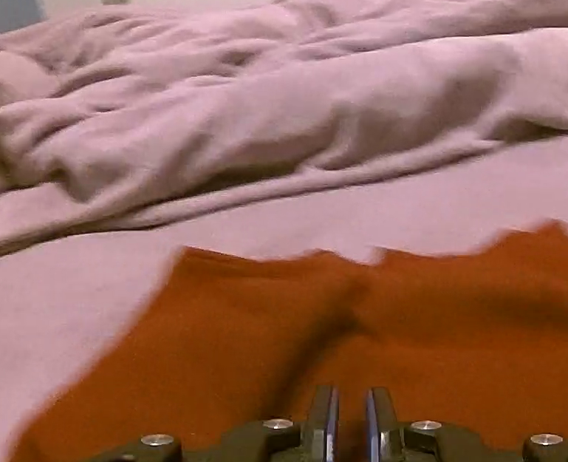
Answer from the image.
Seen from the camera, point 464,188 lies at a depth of 18 in.
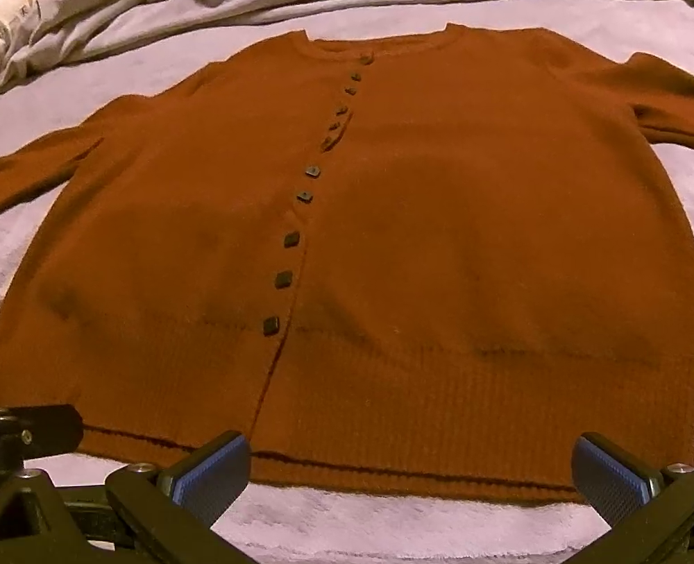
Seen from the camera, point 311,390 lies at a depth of 10 in.
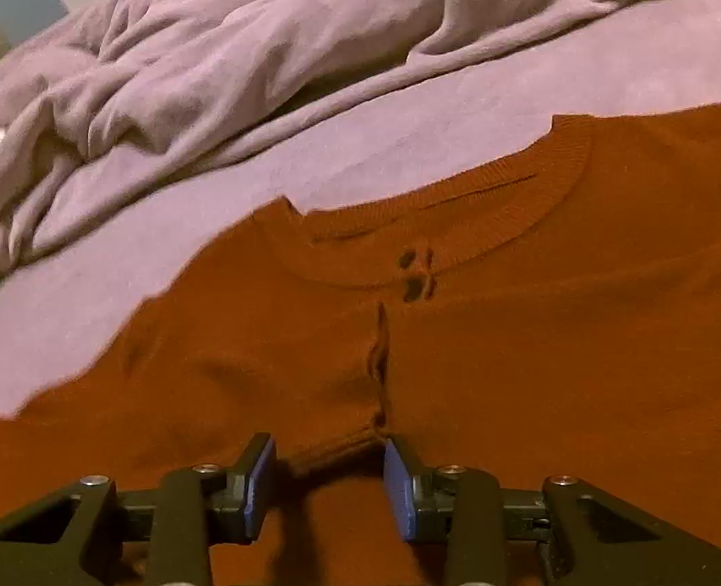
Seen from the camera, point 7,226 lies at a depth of 24 in.
